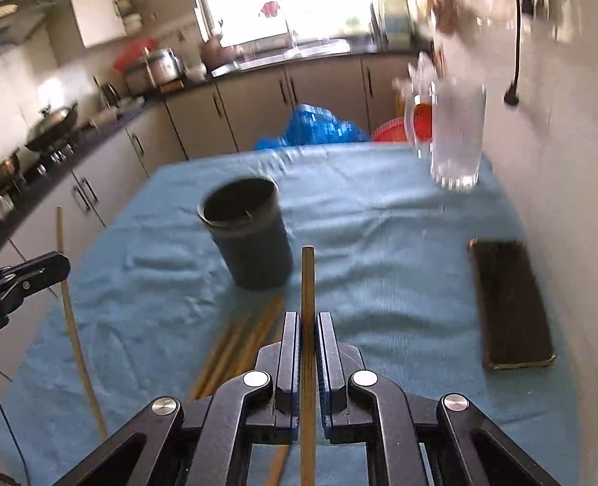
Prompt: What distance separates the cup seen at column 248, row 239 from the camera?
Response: I'd say 27.3cm.

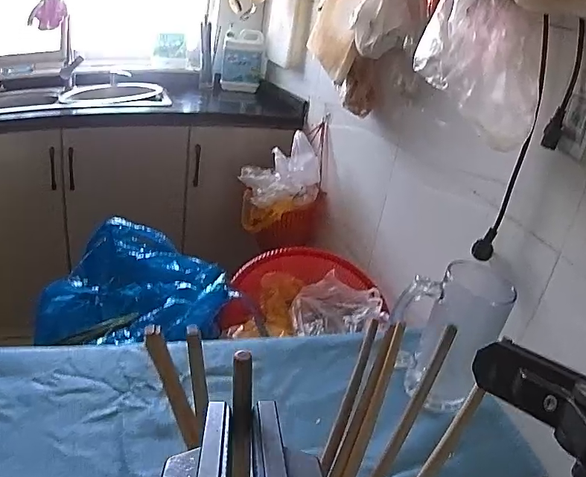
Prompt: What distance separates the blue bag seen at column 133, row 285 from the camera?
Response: I'd say 77.4cm.

